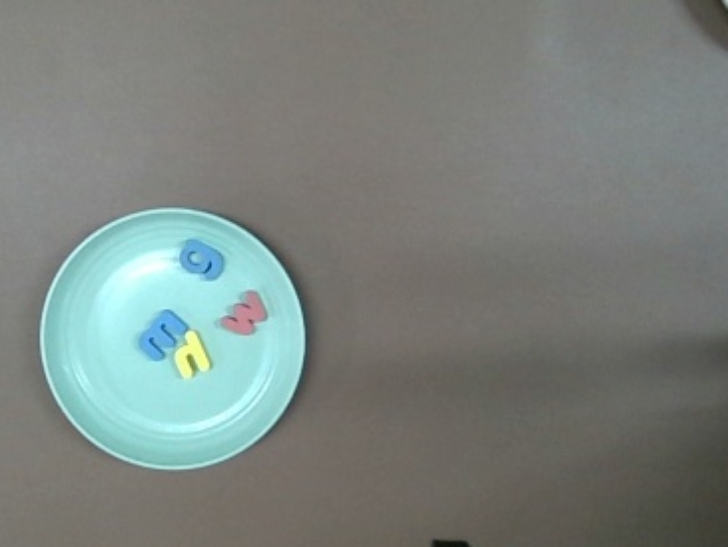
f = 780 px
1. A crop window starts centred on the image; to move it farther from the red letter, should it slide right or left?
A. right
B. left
A.
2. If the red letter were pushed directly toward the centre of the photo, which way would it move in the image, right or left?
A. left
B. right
B.
